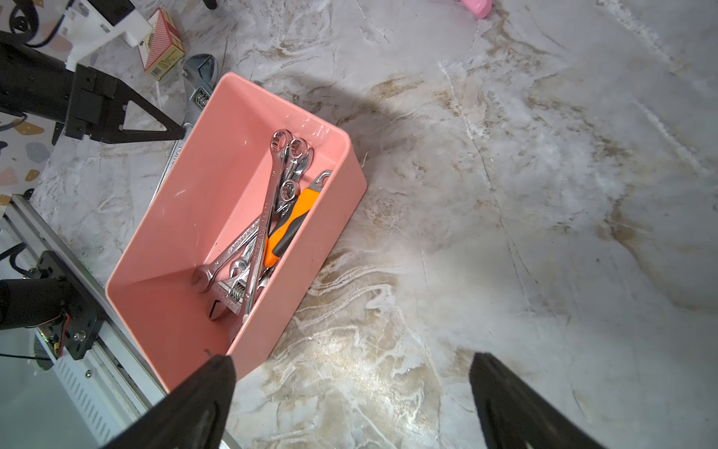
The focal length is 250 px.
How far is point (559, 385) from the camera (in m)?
0.185
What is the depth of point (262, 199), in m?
0.298
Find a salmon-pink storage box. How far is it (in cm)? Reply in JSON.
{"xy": [208, 201], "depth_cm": 28.0}
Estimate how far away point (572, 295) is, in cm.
19.1
